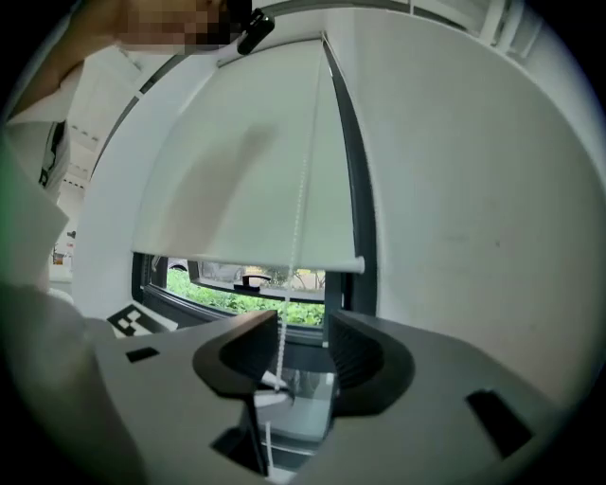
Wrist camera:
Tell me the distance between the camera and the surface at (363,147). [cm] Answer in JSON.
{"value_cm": 24.0}
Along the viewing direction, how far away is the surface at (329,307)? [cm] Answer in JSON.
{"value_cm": 23.8}
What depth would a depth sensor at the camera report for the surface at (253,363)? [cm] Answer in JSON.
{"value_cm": 6.3}
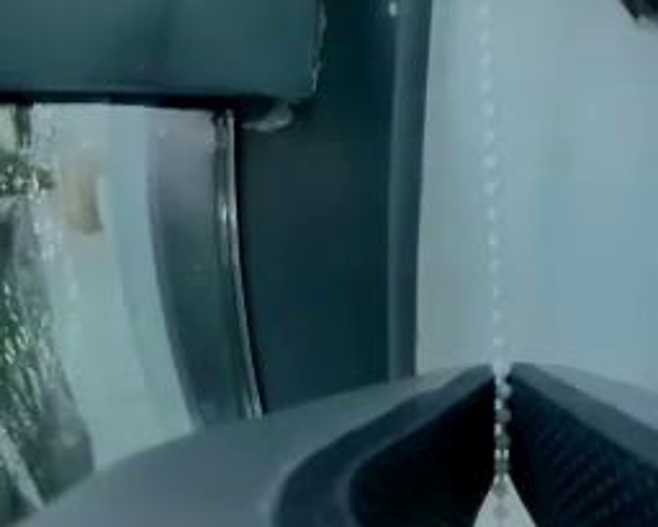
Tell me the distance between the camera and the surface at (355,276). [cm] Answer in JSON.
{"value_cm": 24.0}
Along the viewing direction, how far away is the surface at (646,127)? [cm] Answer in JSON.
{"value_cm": 13.4}
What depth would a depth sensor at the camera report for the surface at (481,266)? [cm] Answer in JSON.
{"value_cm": 22.1}
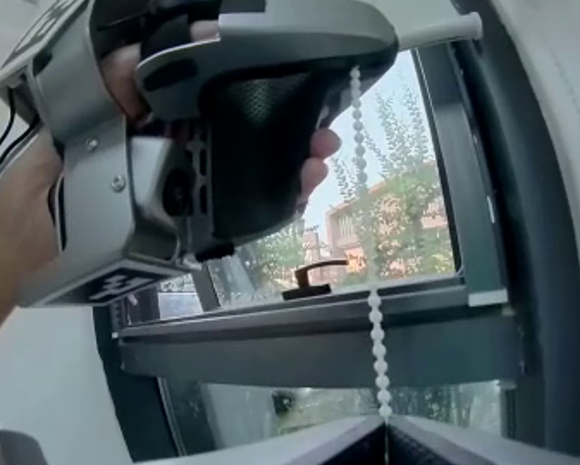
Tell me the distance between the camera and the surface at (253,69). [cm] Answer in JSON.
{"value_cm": 11.3}
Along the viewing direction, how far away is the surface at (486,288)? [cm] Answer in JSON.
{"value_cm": 16.2}
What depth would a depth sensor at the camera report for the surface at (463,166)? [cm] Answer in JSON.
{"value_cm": 19.1}
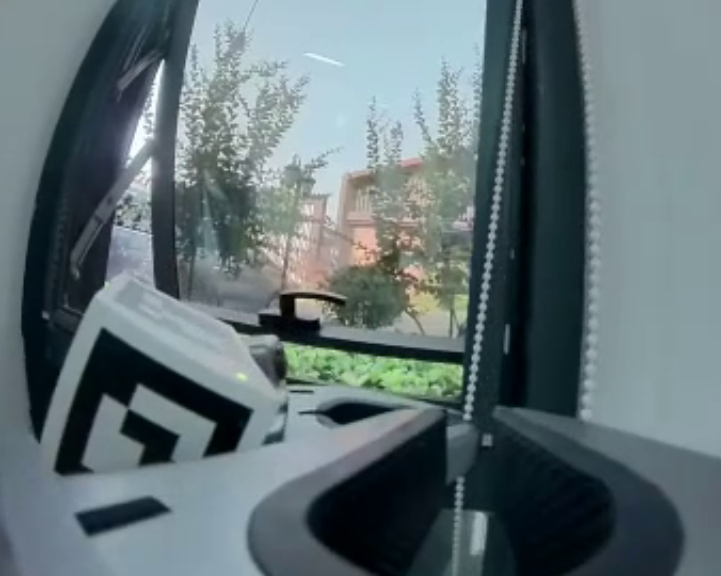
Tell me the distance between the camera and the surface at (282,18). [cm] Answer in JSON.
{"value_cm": 50.0}
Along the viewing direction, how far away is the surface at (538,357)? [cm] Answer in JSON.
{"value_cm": 19.0}
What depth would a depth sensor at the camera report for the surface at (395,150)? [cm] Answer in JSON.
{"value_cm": 46.3}
